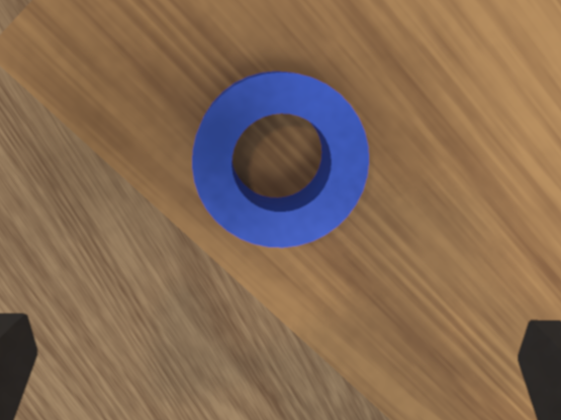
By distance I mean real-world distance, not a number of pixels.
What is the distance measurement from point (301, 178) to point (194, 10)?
6.7 cm

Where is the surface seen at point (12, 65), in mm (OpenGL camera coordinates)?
(-86, 47, -172)

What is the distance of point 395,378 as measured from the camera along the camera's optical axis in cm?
21.7

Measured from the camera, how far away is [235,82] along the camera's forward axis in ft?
0.590

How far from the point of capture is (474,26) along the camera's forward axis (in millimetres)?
182

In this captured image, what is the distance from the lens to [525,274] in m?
0.210

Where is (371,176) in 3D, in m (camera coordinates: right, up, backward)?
(0.033, 0.012, -0.193)

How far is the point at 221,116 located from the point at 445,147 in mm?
83

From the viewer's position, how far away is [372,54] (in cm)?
18.1

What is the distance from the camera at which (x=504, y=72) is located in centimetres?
18.7

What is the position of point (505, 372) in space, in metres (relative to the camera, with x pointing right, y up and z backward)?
(0.094, -0.068, -0.222)

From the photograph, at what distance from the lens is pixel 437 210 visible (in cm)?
19.9

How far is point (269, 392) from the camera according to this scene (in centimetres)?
21.4

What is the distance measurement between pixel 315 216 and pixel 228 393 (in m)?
0.086

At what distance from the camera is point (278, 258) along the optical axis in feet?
0.651
